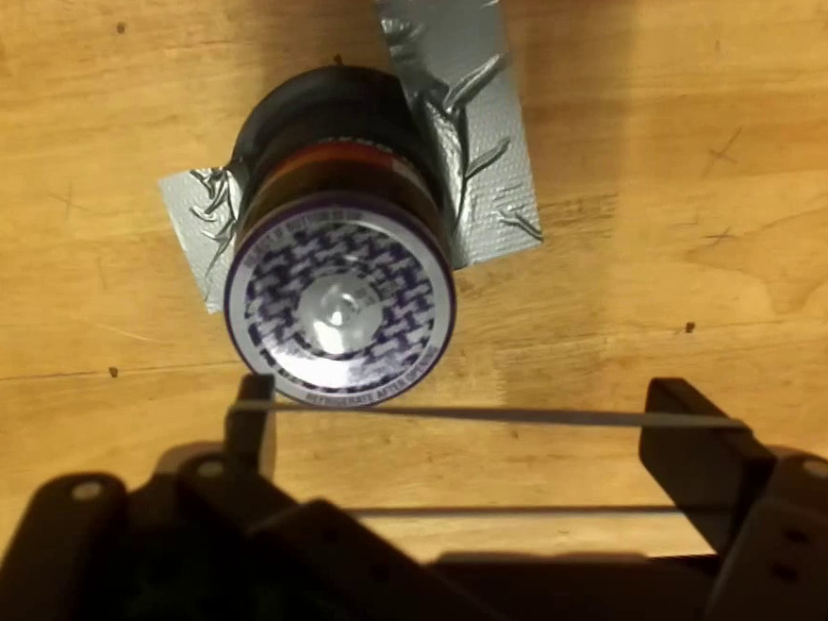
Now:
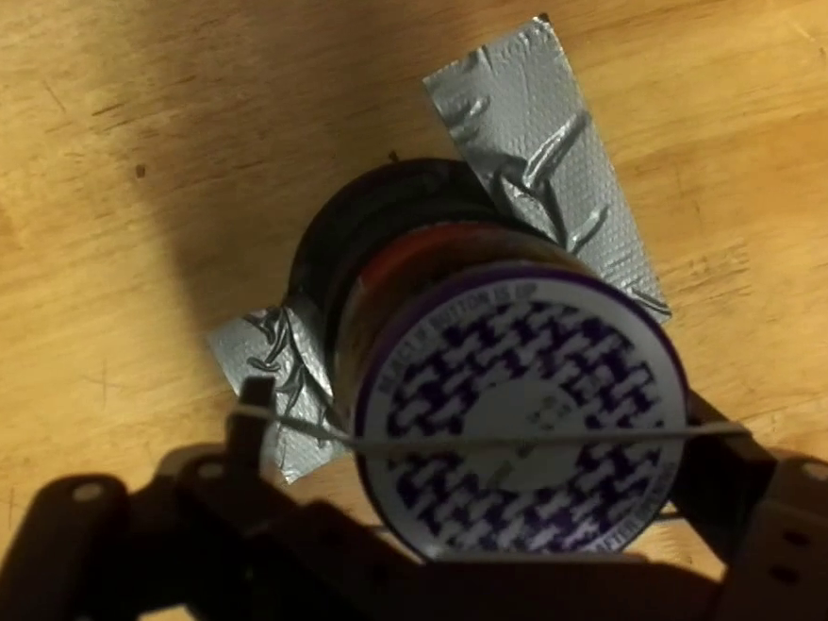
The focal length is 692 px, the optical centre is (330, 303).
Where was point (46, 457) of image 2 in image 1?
[14, 254]
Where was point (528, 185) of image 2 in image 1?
[447, 109]
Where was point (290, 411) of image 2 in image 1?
[219, 257]
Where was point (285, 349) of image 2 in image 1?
[222, 205]
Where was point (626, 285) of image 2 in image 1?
[511, 209]
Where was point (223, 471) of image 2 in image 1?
on the gripper
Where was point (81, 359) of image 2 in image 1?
[52, 179]
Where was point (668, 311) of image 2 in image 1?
[540, 237]
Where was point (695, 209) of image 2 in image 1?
[581, 158]
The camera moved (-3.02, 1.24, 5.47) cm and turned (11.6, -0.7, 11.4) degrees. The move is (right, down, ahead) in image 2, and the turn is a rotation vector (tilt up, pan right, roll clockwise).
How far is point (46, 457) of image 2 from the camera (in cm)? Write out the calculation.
Same point in image 1: (14, 254)
Lens distortion: small
Corrected for the turn = (14, 254) rotated by (-11.6, 0.7, -11.4) degrees = (30, 457)
Shift in x = 30 - 46 = -16 px
Pixels from centre = 30 - 330 = -300 px
Depth = (focal length · move right - pixels from centre · move ahead) / shift = (692 · (-3.02) - (-300) · 5.47) / (-16) = (-2089.84 - (-1641)) / (-16) = -448.84 / (-16) = 28.1 cm
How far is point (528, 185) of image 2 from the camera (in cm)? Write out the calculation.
Same point in image 1: (447, 109)
Lens distortion: small
Corrected for the turn = (447, 109) rotated by (-11.6, 0.7, -11.4) degrees = (425, 234)
Shift in x = 425 - 528 = -103 px
Pixels from centre = 425 - 330 = 95 px
Depth = (focal length · move right - pixels from centre · move ahead) / shift = (692 · (-3.02) - 95 · 5.47) / (-103) = (-2089.84 - 519.65) / (-103) = -2609.49 / (-103) = 25.3 cm
